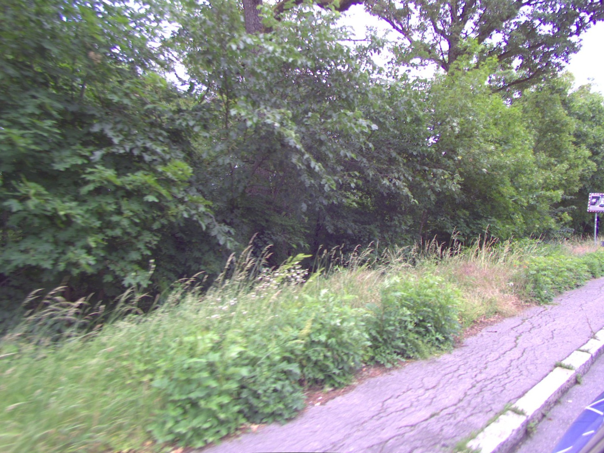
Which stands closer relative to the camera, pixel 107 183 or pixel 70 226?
pixel 70 226

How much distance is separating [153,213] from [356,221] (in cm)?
644

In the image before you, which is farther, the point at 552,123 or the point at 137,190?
the point at 552,123

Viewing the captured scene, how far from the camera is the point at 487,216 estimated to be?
1342cm

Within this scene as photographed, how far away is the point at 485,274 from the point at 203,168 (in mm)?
5691

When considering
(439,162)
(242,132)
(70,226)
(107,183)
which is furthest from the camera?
(439,162)

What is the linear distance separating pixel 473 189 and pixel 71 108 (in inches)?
526

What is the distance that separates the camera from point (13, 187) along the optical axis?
4453 mm

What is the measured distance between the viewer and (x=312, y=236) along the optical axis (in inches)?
432

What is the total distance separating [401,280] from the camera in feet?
23.1

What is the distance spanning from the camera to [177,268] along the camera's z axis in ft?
20.0

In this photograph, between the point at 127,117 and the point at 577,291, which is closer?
the point at 127,117

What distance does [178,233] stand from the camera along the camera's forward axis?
6363 mm

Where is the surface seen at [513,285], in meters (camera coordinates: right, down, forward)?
(4.11, 1.11, 7.34)

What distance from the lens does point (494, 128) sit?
1123cm

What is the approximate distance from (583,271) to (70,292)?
11656 mm

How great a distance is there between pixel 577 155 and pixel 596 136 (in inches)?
285

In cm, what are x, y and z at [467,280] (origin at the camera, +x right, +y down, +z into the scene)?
(306, 96, 697)

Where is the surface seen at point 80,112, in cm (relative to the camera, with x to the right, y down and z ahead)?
(-294, -145, 491)

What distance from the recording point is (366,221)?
11.2 meters

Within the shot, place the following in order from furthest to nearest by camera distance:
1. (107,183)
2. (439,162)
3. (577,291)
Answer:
(439,162) → (577,291) → (107,183)

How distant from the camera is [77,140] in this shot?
4.87 m

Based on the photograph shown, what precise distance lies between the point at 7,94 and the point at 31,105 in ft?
1.12
